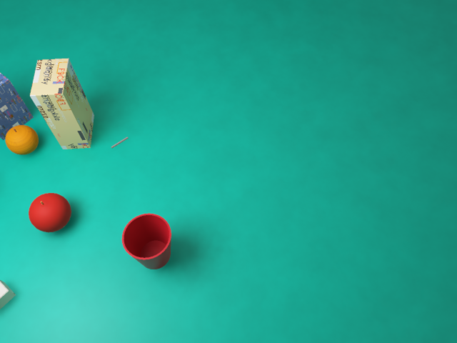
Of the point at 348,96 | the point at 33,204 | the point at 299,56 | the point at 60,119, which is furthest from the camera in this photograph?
the point at 299,56

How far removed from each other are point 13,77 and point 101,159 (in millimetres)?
334

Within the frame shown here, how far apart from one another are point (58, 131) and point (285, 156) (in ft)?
1.505

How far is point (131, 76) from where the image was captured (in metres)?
0.990

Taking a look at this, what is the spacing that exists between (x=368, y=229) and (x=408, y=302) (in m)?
0.144

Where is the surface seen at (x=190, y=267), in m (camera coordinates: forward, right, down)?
(0.756, -0.069, 0.172)

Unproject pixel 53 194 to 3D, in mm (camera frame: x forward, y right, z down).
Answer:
(768, -318, 42)

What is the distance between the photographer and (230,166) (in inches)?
34.03

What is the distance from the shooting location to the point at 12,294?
722 millimetres

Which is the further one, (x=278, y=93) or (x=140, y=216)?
(x=278, y=93)

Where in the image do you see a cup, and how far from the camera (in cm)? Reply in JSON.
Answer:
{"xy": [148, 240], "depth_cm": 77.2}

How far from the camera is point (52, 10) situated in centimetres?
111.1

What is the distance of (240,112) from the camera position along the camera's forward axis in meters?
0.935

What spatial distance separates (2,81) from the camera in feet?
2.701

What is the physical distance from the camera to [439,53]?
1026 mm

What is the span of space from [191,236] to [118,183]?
0.189m

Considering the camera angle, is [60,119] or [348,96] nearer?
[60,119]

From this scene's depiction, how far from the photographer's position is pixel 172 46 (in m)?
1.042
